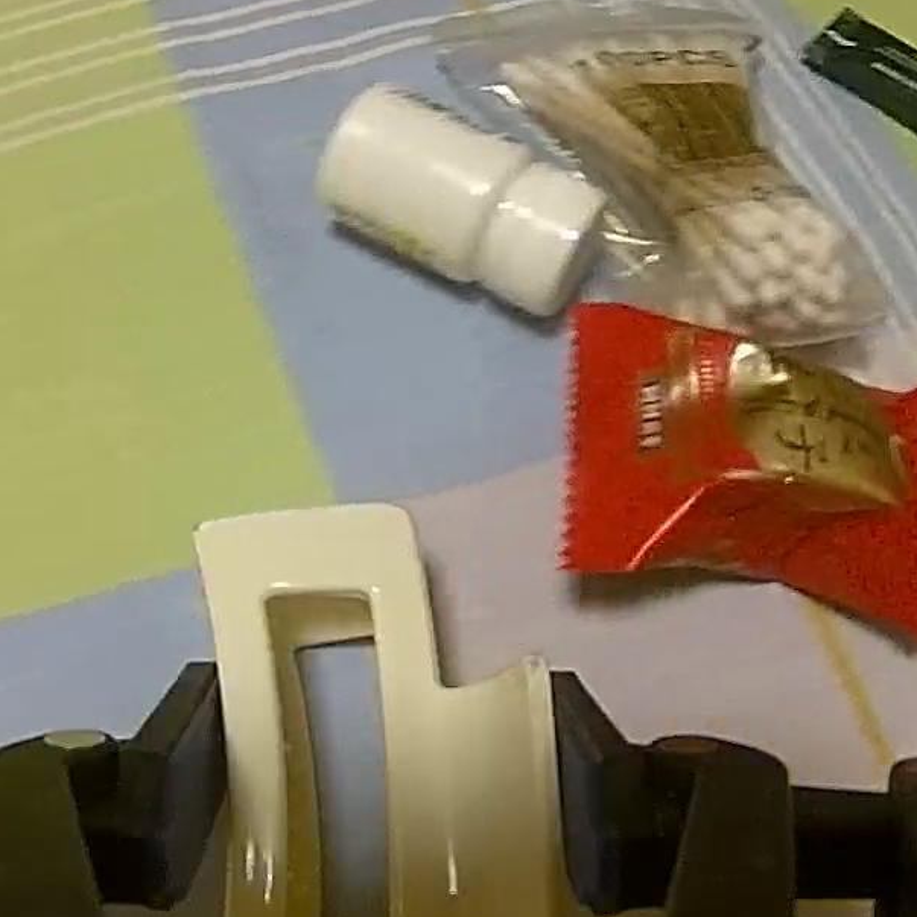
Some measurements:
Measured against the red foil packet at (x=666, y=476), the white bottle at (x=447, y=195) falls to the left in the image.
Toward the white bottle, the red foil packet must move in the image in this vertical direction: up.
